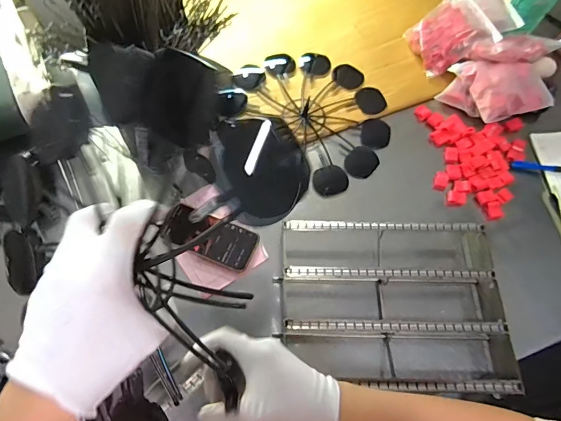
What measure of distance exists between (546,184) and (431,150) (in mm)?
201

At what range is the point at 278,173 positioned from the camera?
70.1 cm

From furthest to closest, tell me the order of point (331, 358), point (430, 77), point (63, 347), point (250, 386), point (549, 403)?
point (549, 403) > point (430, 77) > point (331, 358) > point (250, 386) > point (63, 347)

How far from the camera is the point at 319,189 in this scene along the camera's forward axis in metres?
0.707

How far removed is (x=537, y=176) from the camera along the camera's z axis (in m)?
0.743

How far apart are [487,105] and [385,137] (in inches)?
7.02

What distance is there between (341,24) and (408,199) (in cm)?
42.1

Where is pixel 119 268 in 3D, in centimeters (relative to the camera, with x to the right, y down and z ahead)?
(-11.0, 4.0, 26.0)

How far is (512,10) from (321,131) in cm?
42.6

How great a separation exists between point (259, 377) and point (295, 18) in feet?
2.573

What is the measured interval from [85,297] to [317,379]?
8.83 inches

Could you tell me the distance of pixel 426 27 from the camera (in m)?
0.806

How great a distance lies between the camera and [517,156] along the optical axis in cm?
75.0

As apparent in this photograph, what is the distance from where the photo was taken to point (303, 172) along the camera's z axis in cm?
70.9

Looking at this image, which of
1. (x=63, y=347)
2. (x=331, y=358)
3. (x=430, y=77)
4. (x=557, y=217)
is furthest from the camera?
(x=430, y=77)

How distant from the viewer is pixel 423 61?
816 millimetres

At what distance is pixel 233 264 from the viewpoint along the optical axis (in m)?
0.626

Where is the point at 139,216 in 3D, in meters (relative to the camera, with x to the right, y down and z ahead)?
(-0.098, 0.005, 0.267)

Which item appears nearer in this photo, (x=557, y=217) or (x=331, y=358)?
(x=331, y=358)

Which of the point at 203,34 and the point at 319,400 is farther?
the point at 203,34

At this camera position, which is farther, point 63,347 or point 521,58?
point 521,58

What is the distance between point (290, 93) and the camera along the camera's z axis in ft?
2.550

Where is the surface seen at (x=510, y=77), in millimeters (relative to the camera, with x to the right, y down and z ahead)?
(412, -238, 760)
